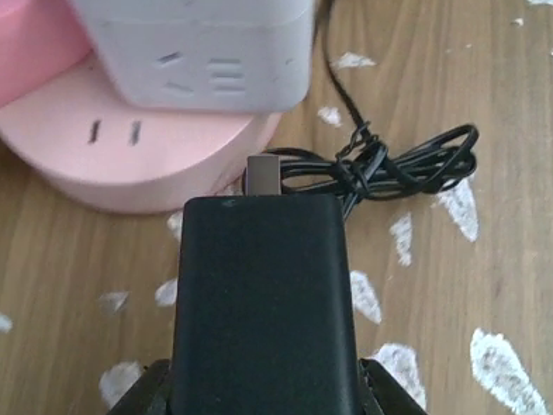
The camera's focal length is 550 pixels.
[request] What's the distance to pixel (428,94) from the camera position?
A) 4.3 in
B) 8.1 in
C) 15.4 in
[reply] B
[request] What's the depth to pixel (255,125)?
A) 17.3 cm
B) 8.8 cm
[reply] A
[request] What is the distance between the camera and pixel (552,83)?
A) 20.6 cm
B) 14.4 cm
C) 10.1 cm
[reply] A
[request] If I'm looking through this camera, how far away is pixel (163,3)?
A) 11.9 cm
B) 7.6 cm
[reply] A
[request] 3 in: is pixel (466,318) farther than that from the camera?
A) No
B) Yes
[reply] B
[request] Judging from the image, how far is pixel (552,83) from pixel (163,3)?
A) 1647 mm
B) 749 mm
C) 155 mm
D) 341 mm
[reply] C
